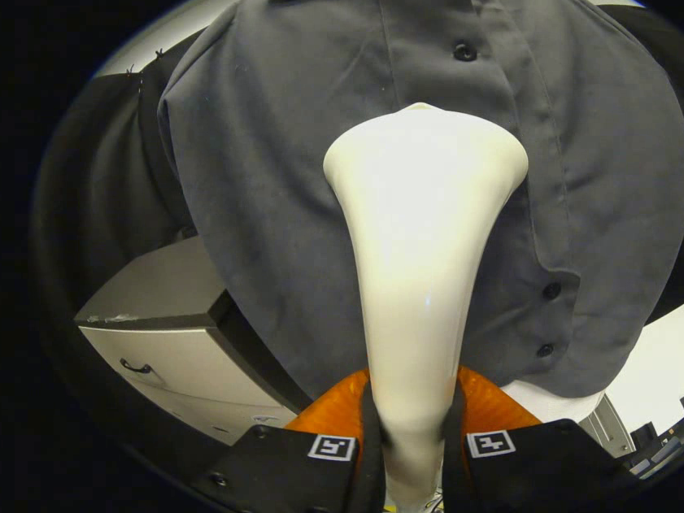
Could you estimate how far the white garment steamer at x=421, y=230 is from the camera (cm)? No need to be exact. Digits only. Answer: 9
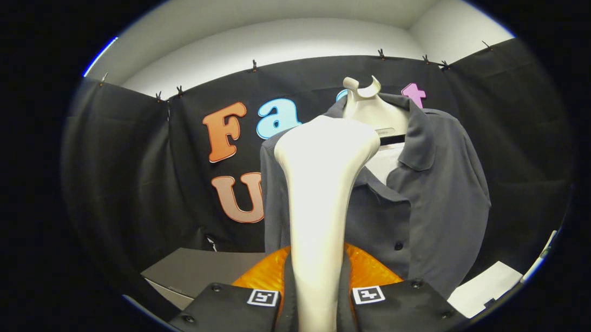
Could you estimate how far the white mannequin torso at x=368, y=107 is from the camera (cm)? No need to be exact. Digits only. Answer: 28
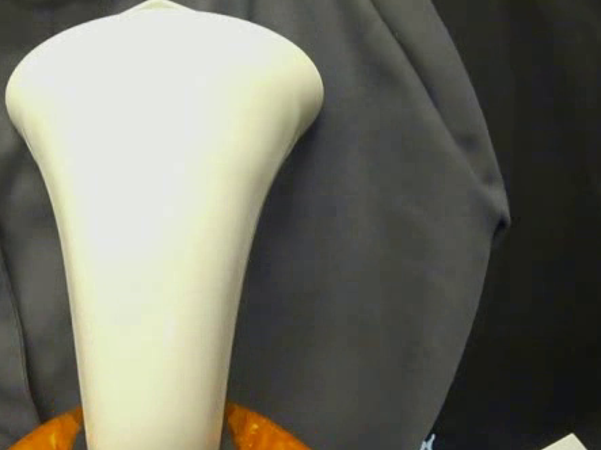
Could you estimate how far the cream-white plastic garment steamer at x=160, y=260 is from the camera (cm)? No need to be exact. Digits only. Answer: 9
